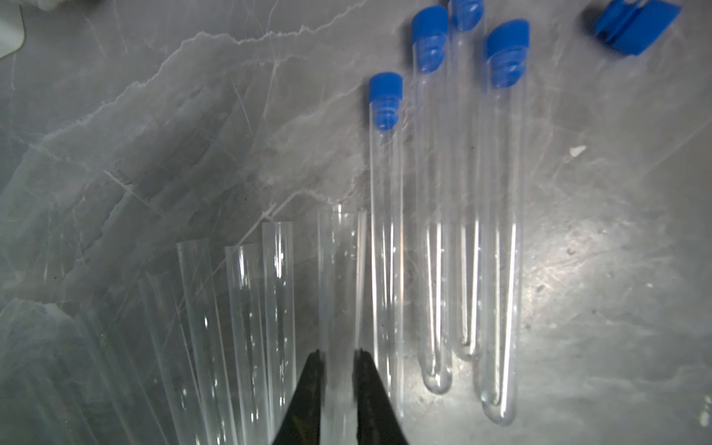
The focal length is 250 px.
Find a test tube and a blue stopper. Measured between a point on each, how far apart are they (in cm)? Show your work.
Test tube: pixel (386, 82), depth ≈ 11.5 cm
Blue stopper: pixel (428, 26), depth ≈ 11.0 cm
Difference in the image plane ≈ 2.7 cm
Depth difference = 11.5 − 11.0 = 0.5 cm
Total distance = √(difference in the image plane² + depth difference²) = √(2.7² + 0.5²) = 2.7 cm
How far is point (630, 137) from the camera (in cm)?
10.5
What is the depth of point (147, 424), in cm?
15.7
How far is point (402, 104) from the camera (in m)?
0.122
